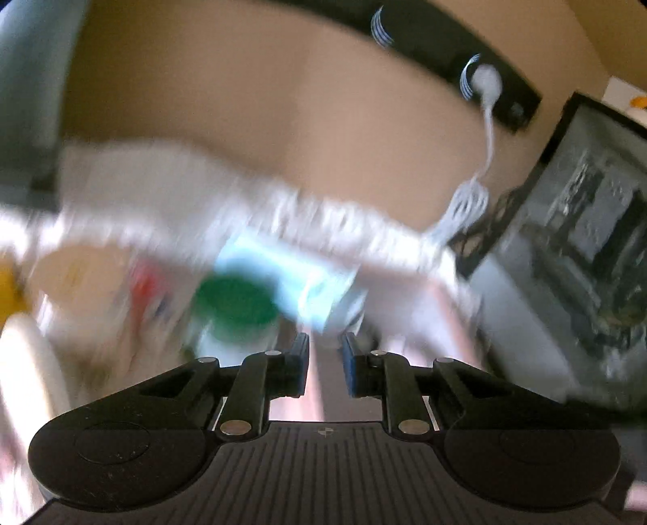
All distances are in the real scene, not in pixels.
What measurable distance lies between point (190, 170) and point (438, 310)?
0.337 metres

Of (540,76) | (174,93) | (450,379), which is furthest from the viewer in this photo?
(540,76)

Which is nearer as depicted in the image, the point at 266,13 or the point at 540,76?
the point at 266,13

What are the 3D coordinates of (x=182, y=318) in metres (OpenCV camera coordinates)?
(-0.126, 0.045, 0.244)

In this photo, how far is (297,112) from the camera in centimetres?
31.8

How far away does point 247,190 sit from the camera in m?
0.336

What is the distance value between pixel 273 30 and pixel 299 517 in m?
0.363

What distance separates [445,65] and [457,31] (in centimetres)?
5.2

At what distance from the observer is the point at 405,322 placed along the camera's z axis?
0.400 metres

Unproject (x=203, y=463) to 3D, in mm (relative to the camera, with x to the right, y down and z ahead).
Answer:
(-24, 38, 47)

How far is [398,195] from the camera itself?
42.5 centimetres

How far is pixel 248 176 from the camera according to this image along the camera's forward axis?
34.2 centimetres

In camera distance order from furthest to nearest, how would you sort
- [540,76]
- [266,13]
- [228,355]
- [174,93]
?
[540,76] → [174,93] → [266,13] → [228,355]

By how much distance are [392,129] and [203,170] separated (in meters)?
0.237

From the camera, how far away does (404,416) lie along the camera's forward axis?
0.065 m

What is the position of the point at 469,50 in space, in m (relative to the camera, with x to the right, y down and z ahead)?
(0.177, -0.268, 0.269)

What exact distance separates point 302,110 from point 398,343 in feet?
1.005

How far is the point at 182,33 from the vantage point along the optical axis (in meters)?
0.220

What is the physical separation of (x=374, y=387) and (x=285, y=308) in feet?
0.463

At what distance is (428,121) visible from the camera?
0.352m

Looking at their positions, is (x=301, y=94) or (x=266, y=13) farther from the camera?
(x=301, y=94)

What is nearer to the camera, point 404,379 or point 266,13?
point 404,379

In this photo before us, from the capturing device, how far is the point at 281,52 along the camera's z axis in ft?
0.869
